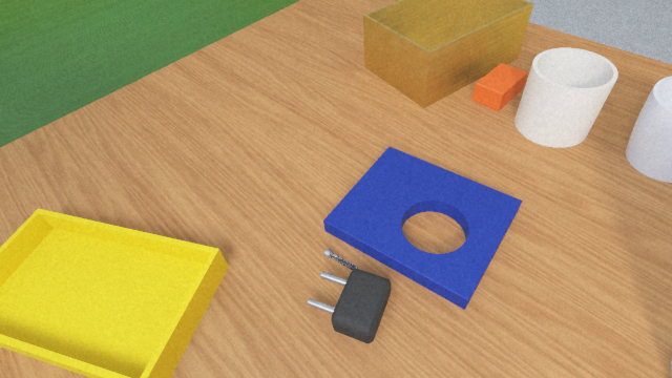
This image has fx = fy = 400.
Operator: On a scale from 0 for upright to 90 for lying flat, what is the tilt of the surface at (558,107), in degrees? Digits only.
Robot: 0
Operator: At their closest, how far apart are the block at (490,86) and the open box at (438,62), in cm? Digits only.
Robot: 1.2
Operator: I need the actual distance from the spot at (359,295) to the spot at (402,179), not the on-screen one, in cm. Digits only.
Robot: 10.0
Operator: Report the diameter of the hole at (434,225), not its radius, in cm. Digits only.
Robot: 4.3
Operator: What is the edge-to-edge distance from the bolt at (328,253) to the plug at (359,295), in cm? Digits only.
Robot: 0.5
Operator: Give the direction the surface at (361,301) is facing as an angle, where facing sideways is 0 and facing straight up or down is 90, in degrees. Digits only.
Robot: 90
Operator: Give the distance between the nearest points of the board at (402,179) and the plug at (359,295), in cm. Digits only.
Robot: 1.4
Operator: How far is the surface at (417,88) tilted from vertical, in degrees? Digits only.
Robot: 0
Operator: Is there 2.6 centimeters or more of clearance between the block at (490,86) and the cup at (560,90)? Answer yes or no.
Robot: no
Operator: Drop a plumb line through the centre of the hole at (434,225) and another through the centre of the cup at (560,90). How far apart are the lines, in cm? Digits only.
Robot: 15.7
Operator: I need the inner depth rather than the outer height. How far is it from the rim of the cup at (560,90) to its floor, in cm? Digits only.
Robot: 5.1
